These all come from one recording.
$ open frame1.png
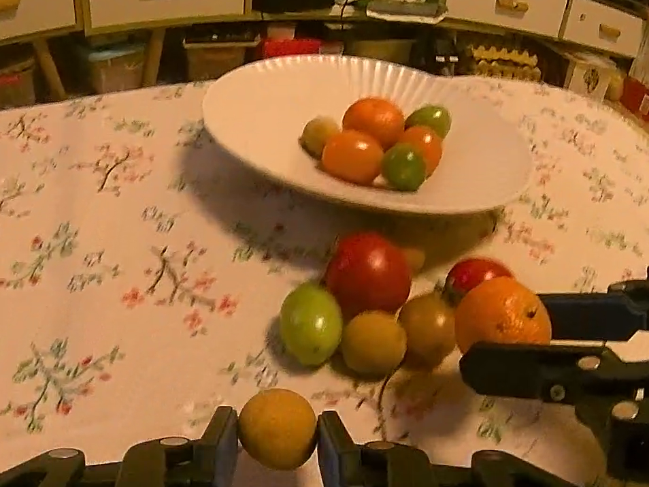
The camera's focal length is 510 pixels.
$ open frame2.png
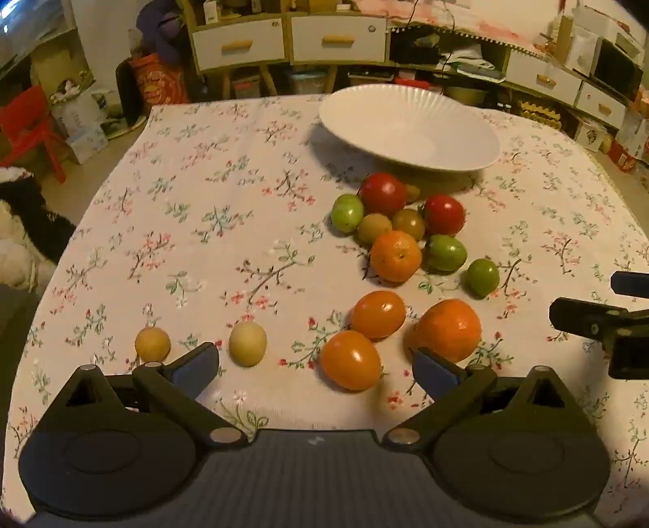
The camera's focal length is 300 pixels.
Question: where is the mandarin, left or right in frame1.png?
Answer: Right

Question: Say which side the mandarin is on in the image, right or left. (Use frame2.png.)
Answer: Right

